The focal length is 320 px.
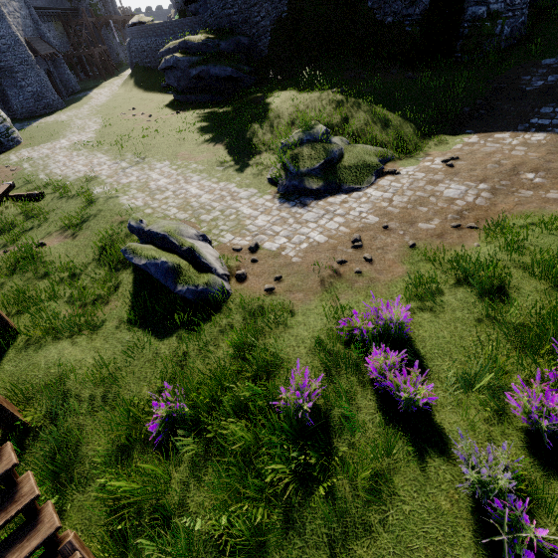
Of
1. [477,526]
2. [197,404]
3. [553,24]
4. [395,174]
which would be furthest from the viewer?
[553,24]

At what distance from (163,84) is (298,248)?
91.9ft

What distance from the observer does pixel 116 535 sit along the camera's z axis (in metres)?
3.87

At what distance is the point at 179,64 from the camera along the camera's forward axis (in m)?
22.4

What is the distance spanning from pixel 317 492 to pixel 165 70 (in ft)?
93.4

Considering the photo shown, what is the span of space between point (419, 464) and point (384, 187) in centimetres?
784

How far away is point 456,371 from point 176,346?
455 cm

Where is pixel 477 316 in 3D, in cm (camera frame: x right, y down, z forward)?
(321, 60, 514)

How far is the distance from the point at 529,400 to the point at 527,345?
2.83 feet

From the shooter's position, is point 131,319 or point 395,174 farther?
point 395,174

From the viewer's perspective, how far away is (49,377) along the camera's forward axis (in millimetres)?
5474

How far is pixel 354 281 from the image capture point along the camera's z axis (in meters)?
6.72

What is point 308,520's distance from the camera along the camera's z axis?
362 cm

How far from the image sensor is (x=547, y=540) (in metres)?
2.86

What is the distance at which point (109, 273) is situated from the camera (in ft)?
26.6

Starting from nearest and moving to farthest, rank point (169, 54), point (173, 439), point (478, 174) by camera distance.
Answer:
point (173, 439) < point (478, 174) < point (169, 54)

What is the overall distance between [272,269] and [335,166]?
478 cm

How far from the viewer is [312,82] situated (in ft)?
56.0

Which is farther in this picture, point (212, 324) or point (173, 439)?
point (212, 324)

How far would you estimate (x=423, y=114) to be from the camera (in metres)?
12.0

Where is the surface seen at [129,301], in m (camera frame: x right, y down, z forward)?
(-3.33, 0.49, 7.14)

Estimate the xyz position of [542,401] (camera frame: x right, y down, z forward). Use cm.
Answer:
(284, 131, 345)

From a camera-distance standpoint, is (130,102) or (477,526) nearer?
(477,526)
